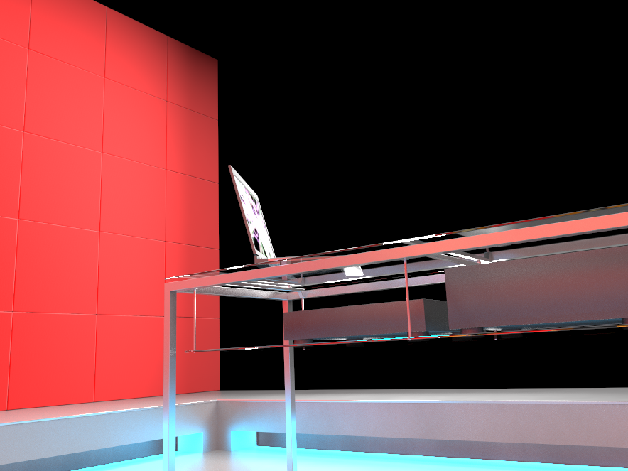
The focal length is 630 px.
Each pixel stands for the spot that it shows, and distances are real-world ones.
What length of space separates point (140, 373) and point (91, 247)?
2.73 ft

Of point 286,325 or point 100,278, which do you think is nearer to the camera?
point 286,325

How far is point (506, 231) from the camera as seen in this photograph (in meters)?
1.23

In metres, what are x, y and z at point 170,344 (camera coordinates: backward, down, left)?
(-1.79, 0.31, 0.40)

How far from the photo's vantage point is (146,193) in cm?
417

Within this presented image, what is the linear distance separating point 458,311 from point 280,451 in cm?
199

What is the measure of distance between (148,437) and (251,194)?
158cm

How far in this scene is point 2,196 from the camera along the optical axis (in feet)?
11.2

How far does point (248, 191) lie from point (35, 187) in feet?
6.98

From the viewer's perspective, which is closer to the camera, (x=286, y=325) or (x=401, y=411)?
(x=286, y=325)

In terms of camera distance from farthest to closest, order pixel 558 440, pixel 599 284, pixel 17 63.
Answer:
1. pixel 17 63
2. pixel 558 440
3. pixel 599 284

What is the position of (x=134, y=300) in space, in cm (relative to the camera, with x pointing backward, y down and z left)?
(-398, 41, 112)

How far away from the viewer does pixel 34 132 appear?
3602 mm

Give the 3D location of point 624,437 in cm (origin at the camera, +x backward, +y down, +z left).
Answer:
(-214, 70, -107)

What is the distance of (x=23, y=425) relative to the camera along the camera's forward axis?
2519 millimetres

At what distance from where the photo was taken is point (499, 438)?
2.41 m

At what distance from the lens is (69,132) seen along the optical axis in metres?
3.78

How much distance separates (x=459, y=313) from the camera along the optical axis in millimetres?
1431

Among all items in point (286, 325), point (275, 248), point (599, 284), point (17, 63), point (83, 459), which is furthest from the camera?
point (275, 248)

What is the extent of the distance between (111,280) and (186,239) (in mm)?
680

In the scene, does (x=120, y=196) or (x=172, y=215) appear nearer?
(x=120, y=196)

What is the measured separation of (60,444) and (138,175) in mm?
1967

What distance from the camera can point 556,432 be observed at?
228 cm
